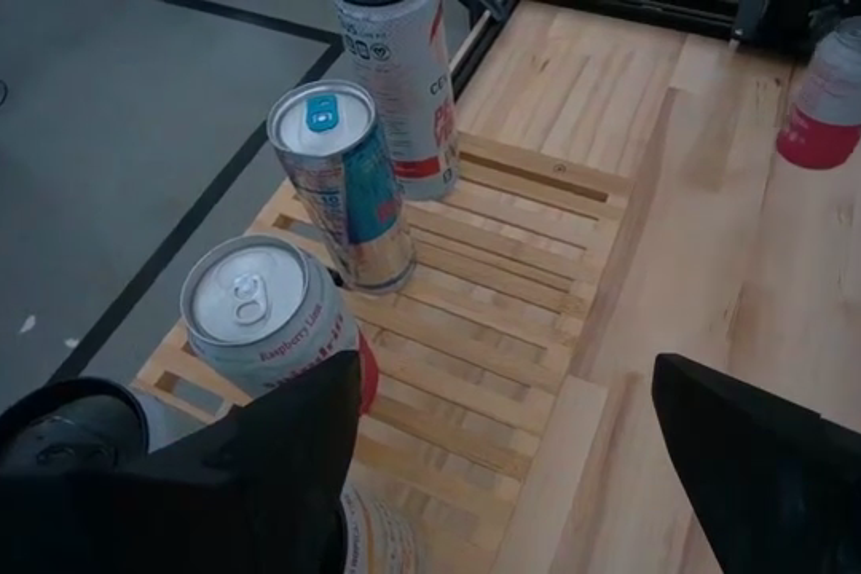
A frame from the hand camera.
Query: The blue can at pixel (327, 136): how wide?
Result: Around 0.046 m.
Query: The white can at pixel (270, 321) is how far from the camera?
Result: Around 0.205 m.
